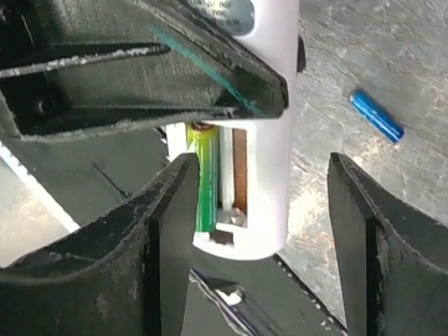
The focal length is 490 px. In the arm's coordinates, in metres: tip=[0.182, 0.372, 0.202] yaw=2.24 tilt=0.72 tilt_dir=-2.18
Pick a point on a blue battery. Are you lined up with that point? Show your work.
Blue battery: pixel (362, 102)
Where the gripper would land if lowered vertically: (270, 151)
Offset right in the image ~ 0.022 m
Offset up in the image ~ -0.015 m (as if seen from straight overhead; perspective puts the point's pixel above the landing spot)
Image right, in the arm's axes = (cos(yaw), sin(yaw)) = (cos(2.24), sin(2.24)) = (-0.620, 0.784)
Image up, in the arm's axes = (-sin(yaw), cos(yaw)) = (-0.784, -0.620)
Move = offset right * image right + offset up * image up = 0.022 * (-0.620, 0.784) + (-0.015) * (-0.784, -0.620) = (-0.002, 0.027) m
Target = tip + move = (0.182, 0.372) + (-0.002, 0.027) = (0.180, 0.399) m
Length of the move = sqrt((-0.002)**2 + 0.027**2) = 0.027 m
Lined up (within 0.02 m)? 0.027 >= 0.02, so no
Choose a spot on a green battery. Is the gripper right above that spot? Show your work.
Green battery: pixel (202, 137)
Where the gripper would land if lowered vertically: (270, 151)
Offset right in the image ~ -0.021 m
Offset up in the image ~ 0.005 m
Image right, in the arm's axes = (cos(yaw), sin(yaw)) = (cos(2.24), sin(2.24)) = (-0.620, 0.784)
Image up, in the arm's axes = (-sin(yaw), cos(yaw)) = (-0.784, -0.620)
Move = offset right * image right + offset up * image up = -0.021 * (-0.620, 0.784) + 0.005 * (-0.784, -0.620) = (0.009, -0.020) m
Target = tip + move = (0.182, 0.372) + (0.009, -0.020) = (0.191, 0.352) m
Length of the move = sqrt(0.009**2 + (-0.020)**2) = 0.022 m
Lined up (within 0.02 m)? 0.022 >= 0.02, so no
